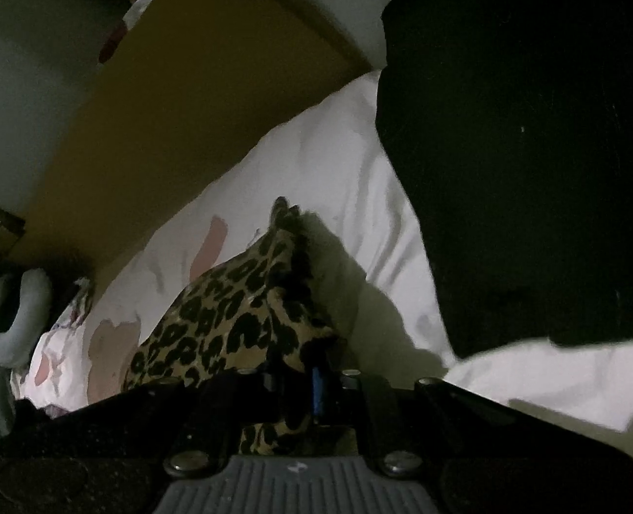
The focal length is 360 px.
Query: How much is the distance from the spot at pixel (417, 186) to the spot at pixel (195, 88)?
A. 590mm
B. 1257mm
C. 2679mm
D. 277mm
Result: D. 277mm
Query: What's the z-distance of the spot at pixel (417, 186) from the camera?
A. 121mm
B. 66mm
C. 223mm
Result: C. 223mm
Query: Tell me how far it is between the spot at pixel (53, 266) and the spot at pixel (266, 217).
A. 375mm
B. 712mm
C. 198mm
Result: B. 712mm
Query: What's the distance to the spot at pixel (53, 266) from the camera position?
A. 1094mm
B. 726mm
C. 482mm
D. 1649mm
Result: B. 726mm
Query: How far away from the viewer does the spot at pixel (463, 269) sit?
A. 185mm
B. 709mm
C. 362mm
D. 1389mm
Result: A. 185mm
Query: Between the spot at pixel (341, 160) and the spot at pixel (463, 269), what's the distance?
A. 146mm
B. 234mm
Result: A. 146mm
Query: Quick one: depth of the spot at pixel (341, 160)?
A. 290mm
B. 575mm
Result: A. 290mm
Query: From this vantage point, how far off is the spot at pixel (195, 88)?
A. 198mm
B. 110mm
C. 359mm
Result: C. 359mm
